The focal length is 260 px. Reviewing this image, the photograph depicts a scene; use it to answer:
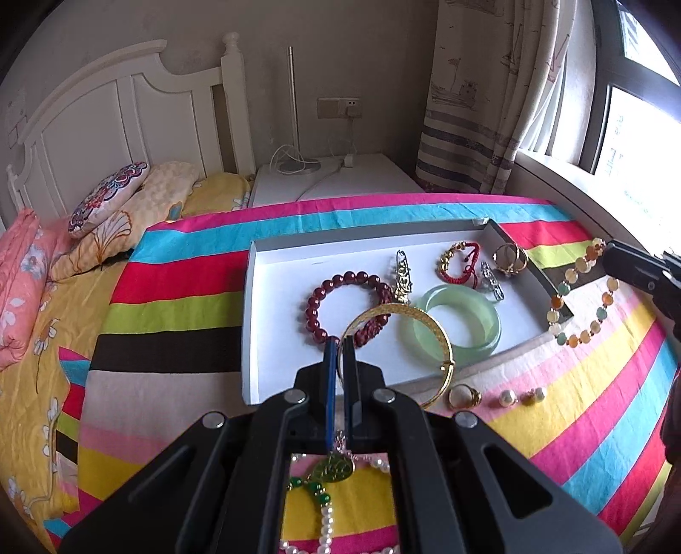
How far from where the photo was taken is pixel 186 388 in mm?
171

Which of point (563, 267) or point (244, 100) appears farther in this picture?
point (244, 100)

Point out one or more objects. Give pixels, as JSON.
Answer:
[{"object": "thin gold bangle", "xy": [398, 341]}, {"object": "white cardboard tray", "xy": [251, 324]}]

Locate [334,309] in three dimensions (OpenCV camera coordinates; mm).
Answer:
(-4, 25, 227)

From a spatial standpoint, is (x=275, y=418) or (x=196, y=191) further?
(x=196, y=191)

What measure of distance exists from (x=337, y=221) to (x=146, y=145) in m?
0.95

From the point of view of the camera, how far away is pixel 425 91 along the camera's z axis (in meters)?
0.83

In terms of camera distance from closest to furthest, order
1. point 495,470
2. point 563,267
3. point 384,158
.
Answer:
point 495,470 → point 563,267 → point 384,158

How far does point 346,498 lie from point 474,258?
0.25m

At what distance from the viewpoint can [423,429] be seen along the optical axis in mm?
62

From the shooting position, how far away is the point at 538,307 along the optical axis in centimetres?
22.1

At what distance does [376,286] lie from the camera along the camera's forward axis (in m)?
0.24

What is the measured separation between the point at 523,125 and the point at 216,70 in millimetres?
949

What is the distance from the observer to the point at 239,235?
1.048 ft

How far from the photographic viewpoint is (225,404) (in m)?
0.17

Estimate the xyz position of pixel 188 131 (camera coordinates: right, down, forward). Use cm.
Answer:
(-56.2, -55.3, 74.3)

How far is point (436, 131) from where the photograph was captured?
69.3cm

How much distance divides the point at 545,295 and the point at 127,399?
41.4 centimetres
